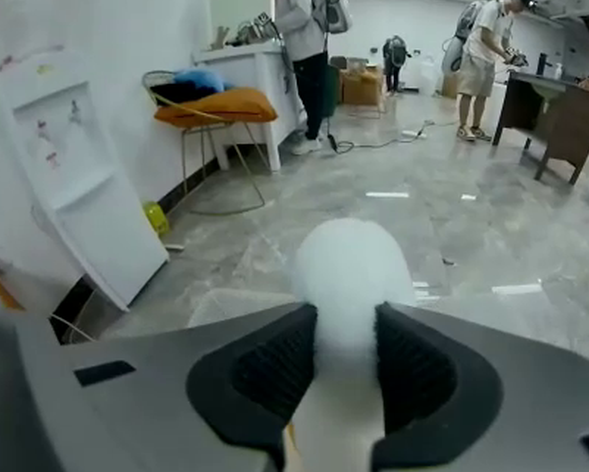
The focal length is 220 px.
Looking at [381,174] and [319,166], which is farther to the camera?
[319,166]

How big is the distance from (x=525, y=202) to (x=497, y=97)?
2159 millimetres

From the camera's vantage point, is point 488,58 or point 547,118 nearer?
point 547,118

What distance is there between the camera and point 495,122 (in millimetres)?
1894

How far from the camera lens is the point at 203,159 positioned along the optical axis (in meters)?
1.47

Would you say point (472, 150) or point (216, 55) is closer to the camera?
point (216, 55)

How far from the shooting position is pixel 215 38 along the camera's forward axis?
3.967 ft

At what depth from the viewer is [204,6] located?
100.5cm

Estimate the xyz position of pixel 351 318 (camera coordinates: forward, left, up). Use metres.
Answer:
(0.107, -0.027, -0.041)

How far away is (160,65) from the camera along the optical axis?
948 millimetres

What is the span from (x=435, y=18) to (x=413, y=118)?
358.9 centimetres

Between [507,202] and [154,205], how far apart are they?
1.95m

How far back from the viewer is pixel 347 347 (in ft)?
0.35

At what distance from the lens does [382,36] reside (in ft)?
11.62

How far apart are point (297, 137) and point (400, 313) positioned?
189.4 cm

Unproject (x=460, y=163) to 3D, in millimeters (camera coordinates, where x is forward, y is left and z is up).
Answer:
(1320, -1246, 516)

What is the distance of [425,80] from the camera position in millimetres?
3866

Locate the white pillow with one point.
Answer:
[345,255]
